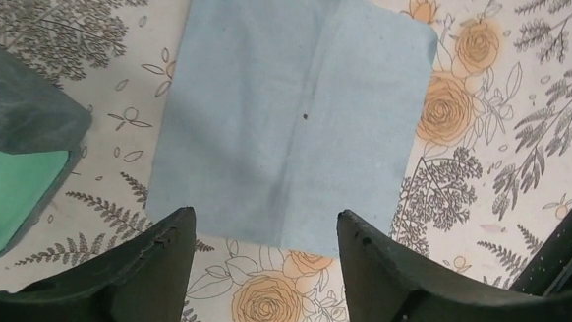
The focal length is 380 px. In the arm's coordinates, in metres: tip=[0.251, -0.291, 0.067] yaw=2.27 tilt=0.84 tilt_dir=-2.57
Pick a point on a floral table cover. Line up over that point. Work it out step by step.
Floral table cover: at (87, 5)
Where the gripper would land: (249, 201)
Offset right in the picture: about -0.081 m
Offset up in the picture: about 0.095 m
Picture right, in the arm's axes = (cos(yaw), sin(yaw)) = (cos(2.27), sin(2.27)) = (-0.644, 0.765)
Picture up, in the arm's axes = (-sin(yaw), cos(yaw)) = (-0.765, -0.644)
Move = offset right * picture right + offset up * picture up = -0.081 * (-0.644, 0.765) + 0.095 * (-0.765, -0.644) = (-0.021, -0.123) m
Target = tip + move = (0.251, -0.291) + (-0.021, -0.123) = (0.230, -0.414) m
Distance to move = sqrt((-0.021)^2 + (-0.123)^2) = 0.125 m
Lined up to begin with (within 0.02 m)? 0.125 >= 0.02, so no
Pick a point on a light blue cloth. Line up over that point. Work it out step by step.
Light blue cloth: at (293, 106)
Where the gripper would land: (249, 201)
Offset right in the picture: about 0.022 m
Offset up in the picture: about 0.049 m
Picture right, in the arm's axes = (cos(yaw), sin(yaw)) = (cos(2.27), sin(2.27)) = (-0.644, 0.765)
Picture up, in the arm's axes = (-sin(yaw), cos(yaw)) = (-0.765, -0.644)
Move = offset right * picture right + offset up * picture up = 0.022 * (-0.644, 0.765) + 0.049 * (-0.765, -0.644) = (-0.052, -0.015) m
Target = tip + move = (0.251, -0.291) + (-0.052, -0.015) = (0.199, -0.306) m
Distance to move = sqrt((-0.052)^2 + (-0.015)^2) = 0.054 m
Lined up to begin with (within 0.02 m)? 0.054 >= 0.02, so no
